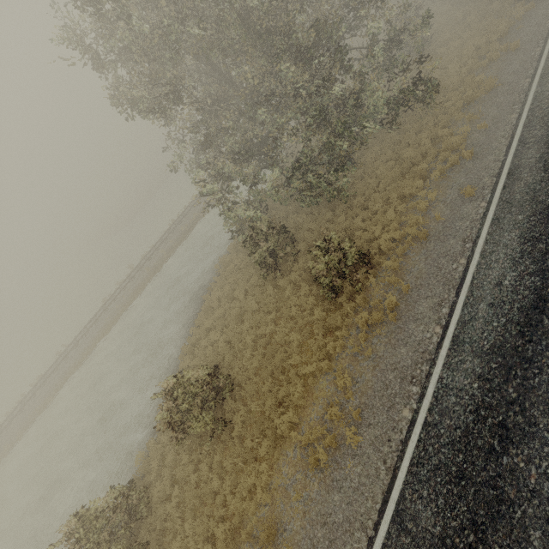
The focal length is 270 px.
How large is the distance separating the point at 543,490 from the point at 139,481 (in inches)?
591

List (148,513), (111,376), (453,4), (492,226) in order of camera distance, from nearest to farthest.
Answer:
(492,226)
(148,513)
(111,376)
(453,4)

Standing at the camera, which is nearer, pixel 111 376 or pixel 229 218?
pixel 229 218

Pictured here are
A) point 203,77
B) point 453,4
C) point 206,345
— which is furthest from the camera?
point 453,4

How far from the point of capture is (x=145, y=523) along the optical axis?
37.0ft

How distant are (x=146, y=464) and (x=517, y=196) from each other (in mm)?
19850

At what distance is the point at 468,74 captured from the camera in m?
17.7

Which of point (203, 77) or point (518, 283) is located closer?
point (518, 283)

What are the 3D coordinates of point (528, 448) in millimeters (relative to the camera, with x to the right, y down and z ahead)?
(5910, 4037, 6379)

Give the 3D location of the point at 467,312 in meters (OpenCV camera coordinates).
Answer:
(6.32, 1.25, 8.97)

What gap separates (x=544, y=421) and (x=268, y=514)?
27.1 ft

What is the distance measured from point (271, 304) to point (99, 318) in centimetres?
2330

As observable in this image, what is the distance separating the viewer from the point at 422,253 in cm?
1154

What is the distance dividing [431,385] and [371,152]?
15882 mm

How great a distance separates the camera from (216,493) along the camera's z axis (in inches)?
417

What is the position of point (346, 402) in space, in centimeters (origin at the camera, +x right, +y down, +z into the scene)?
(255, 451, 966)

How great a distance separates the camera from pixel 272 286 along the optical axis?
16125 mm

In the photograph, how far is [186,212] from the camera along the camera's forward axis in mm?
33656

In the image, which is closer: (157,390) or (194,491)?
(194,491)

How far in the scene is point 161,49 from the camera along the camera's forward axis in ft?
38.6
